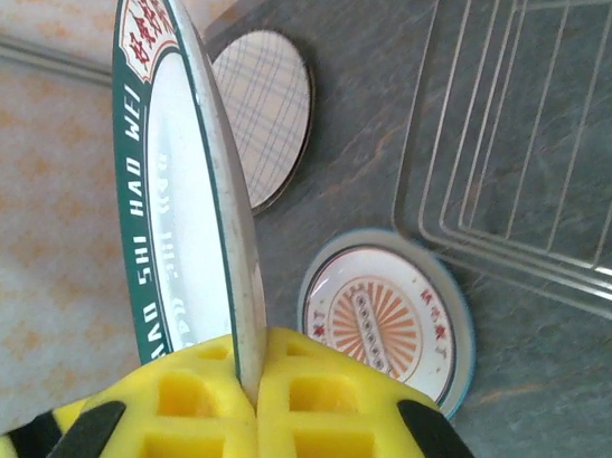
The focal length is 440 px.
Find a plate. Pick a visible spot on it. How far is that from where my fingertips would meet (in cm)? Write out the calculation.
Where the fingertips would meet: pixel (260, 351), depth ≈ 9.3 cm
Plate: pixel (379, 302), depth ≈ 44.8 cm
Ahead = object depth - fingertip depth = 44.8 - 9.3 = 35.5 cm
Right of the fingertips ≈ 12.4 cm
Down from the fingertips ≈ 8.3 cm
Total distance = √(ahead² + right² + down²) = √(35.5² + 12.4² + 8.3²) = 38.5 cm
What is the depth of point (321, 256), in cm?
49.7
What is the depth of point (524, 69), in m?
0.380
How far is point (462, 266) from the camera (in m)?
0.403
